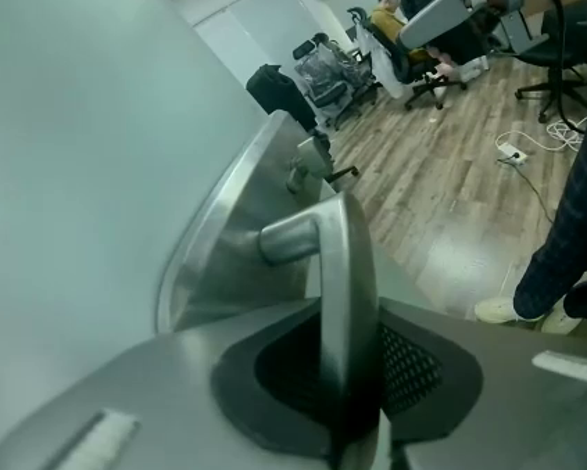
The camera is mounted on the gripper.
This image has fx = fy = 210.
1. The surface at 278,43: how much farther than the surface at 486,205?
The distance from the camera to the surface at 278,43 exceeds that to the surface at 486,205 by 139.3 centimeters.
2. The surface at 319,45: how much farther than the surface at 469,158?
The distance from the camera to the surface at 319,45 exceeds that to the surface at 469,158 by 90.7 centimeters.
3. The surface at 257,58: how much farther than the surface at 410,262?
The distance from the camera to the surface at 257,58 exceeds that to the surface at 410,262 by 120.9 centimeters.
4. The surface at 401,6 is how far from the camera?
The surface at 401,6 lies at roughly 109.4 centimeters from the camera.
